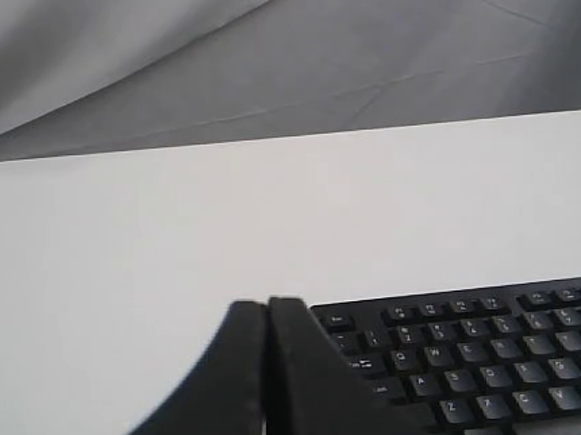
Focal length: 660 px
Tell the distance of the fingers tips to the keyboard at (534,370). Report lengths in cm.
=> Around 26.8 cm.
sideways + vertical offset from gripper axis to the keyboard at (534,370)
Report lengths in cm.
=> Right 13.8 cm; down 13.1 cm.
